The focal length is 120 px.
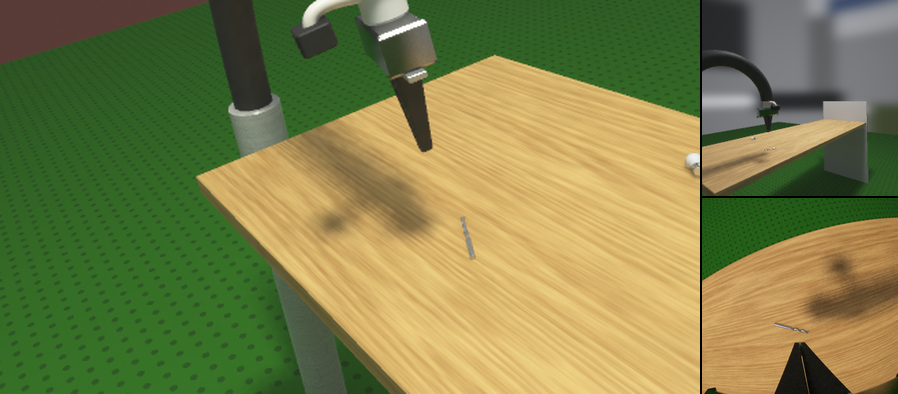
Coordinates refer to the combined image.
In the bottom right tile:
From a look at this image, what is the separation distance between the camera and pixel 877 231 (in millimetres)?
216

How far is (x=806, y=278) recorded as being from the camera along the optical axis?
0.241 meters

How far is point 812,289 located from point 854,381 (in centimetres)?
34.1

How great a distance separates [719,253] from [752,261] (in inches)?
40.25

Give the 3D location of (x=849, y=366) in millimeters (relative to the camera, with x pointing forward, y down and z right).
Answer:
(288, 199, 143)

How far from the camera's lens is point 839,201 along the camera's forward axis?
833 millimetres

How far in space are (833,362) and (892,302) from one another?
8.71 inches

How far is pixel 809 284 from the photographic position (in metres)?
0.243

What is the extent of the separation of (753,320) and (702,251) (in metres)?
1.238

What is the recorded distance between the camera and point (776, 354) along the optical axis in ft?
0.916

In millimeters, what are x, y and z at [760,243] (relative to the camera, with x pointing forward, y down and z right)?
(922, -444, -328)

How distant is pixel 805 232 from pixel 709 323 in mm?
927

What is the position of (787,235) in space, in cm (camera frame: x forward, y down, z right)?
(90.9, -49.9, -9.9)

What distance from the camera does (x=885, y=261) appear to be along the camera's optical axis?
23.0 cm

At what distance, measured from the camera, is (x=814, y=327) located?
262 mm

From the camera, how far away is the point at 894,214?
32.52 inches

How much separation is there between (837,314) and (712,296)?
0.302 meters

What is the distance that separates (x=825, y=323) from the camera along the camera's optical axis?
260mm
